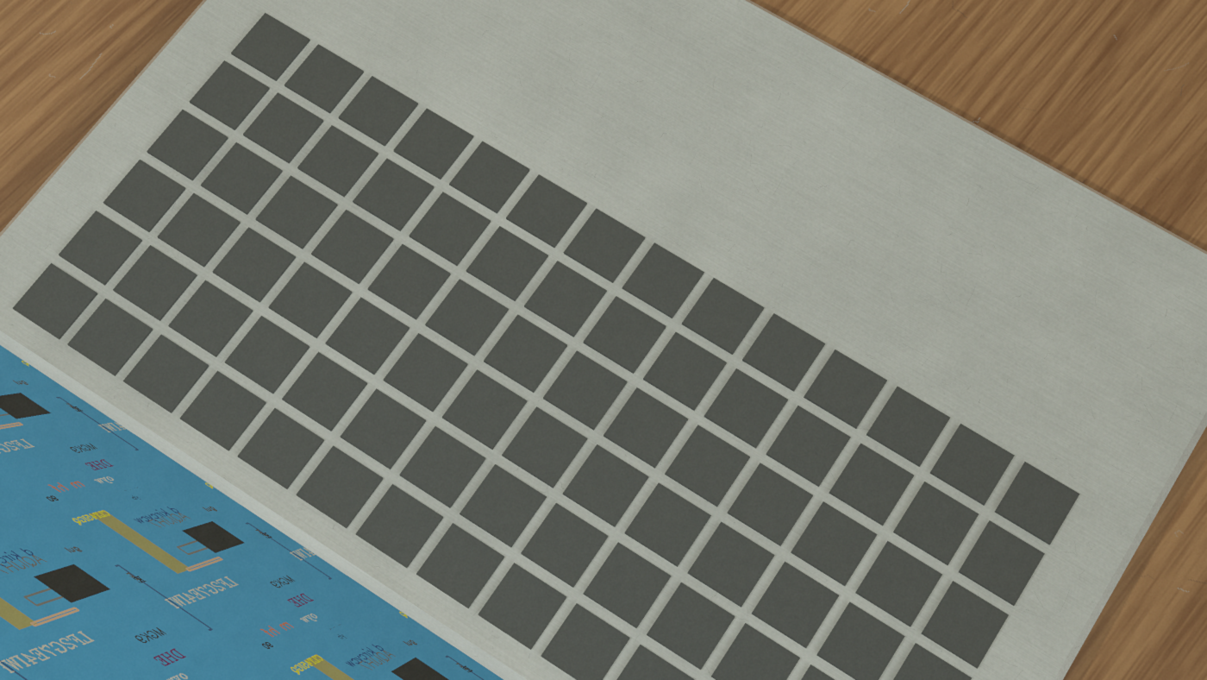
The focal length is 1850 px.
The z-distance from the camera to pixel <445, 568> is 468 millimeters.
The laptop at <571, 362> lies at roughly 490 millimeters from the camera.
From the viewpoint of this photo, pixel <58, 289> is 498 millimeters away.
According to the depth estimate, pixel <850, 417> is 484 millimeters from the camera.
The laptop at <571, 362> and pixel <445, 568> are 64 millimeters apart.
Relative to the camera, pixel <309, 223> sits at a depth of 506 millimeters.
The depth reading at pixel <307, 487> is 476 millimeters.
